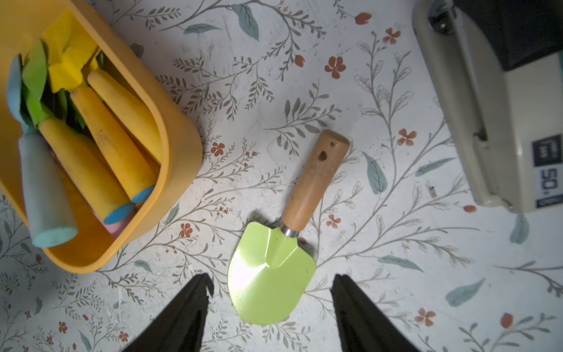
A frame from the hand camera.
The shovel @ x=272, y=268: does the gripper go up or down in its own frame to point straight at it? For pointing at the shovel @ x=272, y=268, the required vertical shift in the gripper frame is down.
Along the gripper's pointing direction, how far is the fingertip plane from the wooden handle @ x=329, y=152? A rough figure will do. The wooden handle @ x=329, y=152: 7 centimeters.
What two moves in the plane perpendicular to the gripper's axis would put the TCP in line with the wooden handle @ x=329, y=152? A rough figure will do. Move the gripper 4 centimeters right and 4 centimeters up.
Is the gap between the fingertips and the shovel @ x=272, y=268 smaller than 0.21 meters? Yes.
